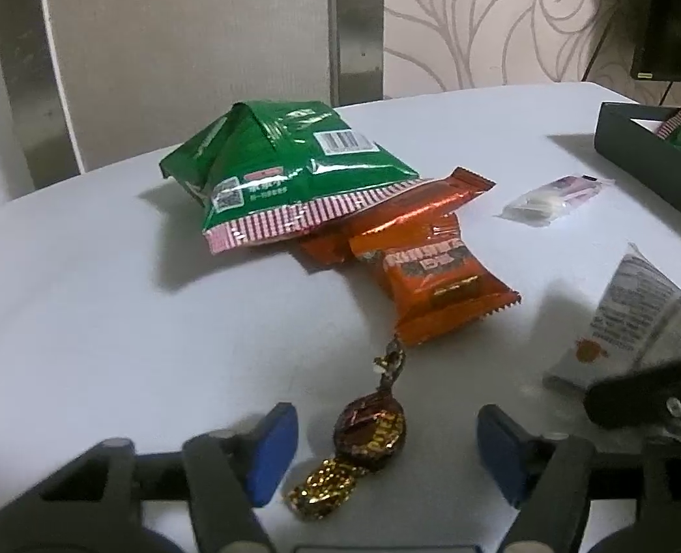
the bench near 55,314 camera distance - 219mm.
true distance the green packet near 289,170 to the spot at pixel 203,362 - 93mm.
the spot at pixel 606,399 depth (from camera) - 138mm.
the spot at pixel 602,421 depth - 141mm.
the green packet near 289,170 camera range - 217mm.
additional distance the spot at pixel 282,275 beyond the spot at pixel 483,490 - 94mm.
camera-to-spot at pixel 312,283 distance - 229mm.
